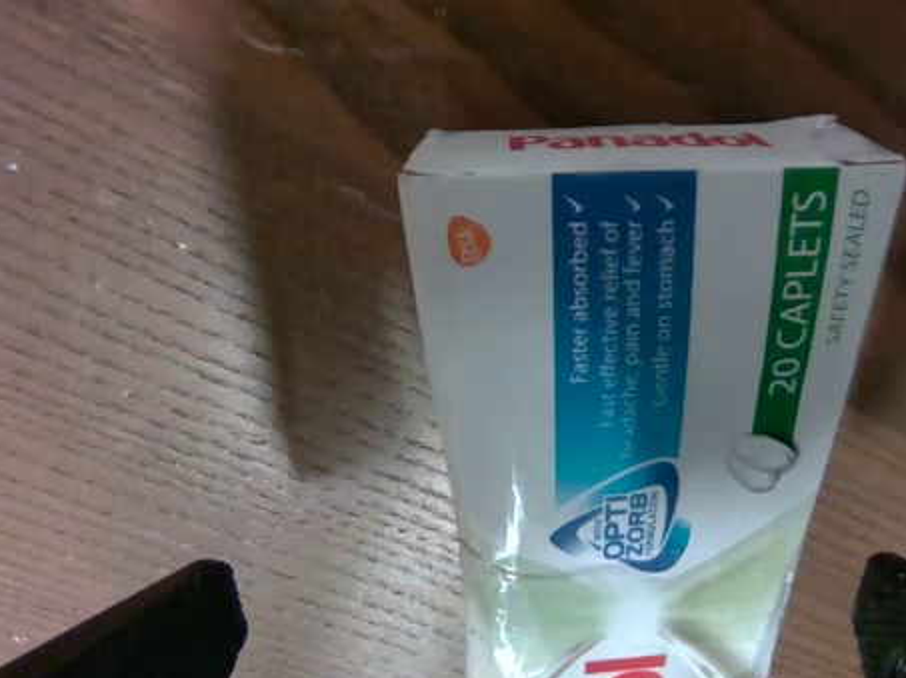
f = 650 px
Input: Is the white Panadol packet located at the right of the gripper, in this picture? Write 1 for yes and 0 for no.
Output: 1
